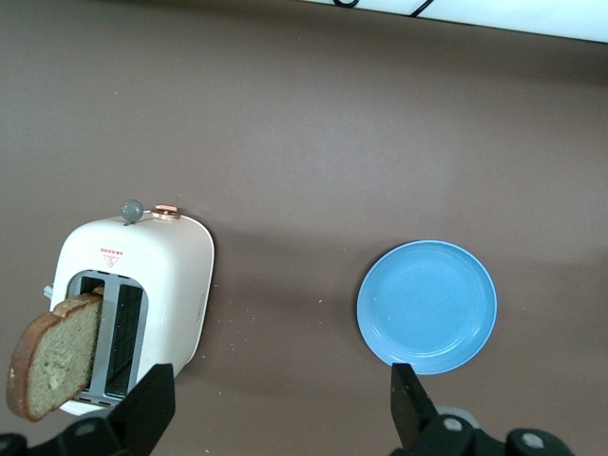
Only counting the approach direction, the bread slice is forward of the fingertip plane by 17.2 centimeters.
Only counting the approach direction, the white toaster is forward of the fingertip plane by 21.6 centimeters.
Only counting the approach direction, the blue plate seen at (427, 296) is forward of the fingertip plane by 37.0 centimeters.
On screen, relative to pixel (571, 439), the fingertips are higher.
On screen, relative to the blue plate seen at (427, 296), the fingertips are lower.
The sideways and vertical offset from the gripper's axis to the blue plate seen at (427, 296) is 18.7 centimeters to the right and 6.6 centimeters down.
